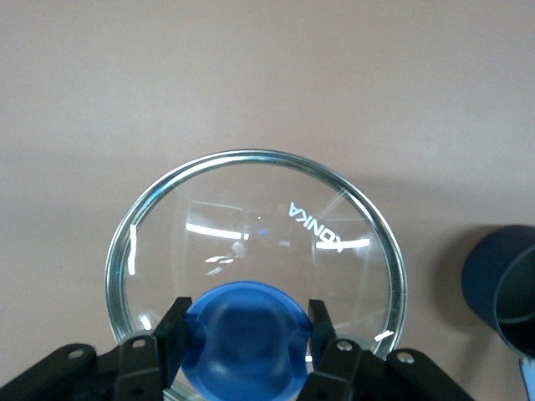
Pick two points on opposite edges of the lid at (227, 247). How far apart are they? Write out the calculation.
Physical size ~ 16.8 cm
Edges: (112, 241), (401, 258)
Size in the image = sqrt((401 - 112)**2 + (258 - 241)**2) = 289 px
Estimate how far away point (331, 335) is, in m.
0.124
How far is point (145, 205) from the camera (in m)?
0.182
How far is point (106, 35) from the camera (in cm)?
43.2
